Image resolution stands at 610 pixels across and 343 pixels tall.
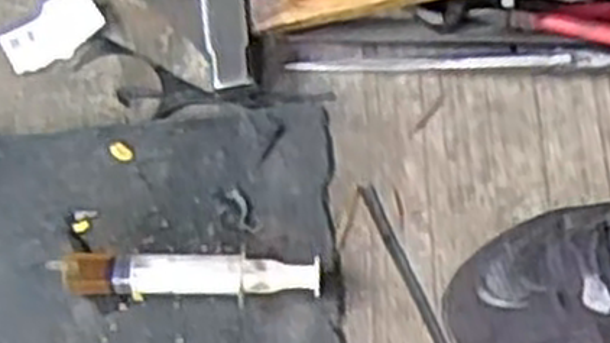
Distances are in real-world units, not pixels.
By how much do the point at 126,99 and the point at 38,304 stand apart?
133mm

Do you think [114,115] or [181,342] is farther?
[114,115]

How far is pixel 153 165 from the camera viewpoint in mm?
632

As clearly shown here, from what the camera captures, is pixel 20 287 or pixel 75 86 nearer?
pixel 20 287

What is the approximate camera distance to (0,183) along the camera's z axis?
24.60 inches

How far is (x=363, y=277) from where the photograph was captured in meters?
0.613

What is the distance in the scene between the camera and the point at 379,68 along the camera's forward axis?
26.16 inches

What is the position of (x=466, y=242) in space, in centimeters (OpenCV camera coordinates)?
(8.7, 3.8, 61.7)

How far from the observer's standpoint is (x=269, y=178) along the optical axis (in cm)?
63.4

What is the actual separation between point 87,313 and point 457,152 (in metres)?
0.224

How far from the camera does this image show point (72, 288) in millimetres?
586

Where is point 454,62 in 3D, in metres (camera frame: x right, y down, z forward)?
(0.087, -0.063, 0.661)

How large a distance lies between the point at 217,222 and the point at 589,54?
0.761 ft

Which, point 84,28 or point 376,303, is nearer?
point 376,303

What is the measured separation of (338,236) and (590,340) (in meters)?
0.150

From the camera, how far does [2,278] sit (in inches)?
23.77

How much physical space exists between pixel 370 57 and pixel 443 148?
70 millimetres

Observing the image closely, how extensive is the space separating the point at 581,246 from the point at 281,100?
0.195 meters

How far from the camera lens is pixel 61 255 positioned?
60.6 cm

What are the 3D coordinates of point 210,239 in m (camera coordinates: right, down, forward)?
(-0.051, 0.037, 0.615)

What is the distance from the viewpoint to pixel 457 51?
66.3 centimetres
